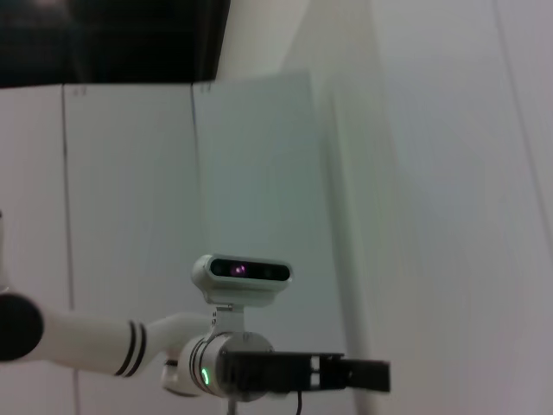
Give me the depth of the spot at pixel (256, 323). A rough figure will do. 58 inches
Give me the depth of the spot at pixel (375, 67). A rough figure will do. 47 inches
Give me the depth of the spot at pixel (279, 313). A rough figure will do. 57 inches
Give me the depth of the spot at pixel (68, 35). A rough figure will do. 174 inches
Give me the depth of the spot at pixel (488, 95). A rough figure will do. 31 inches
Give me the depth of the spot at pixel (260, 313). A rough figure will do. 58 inches
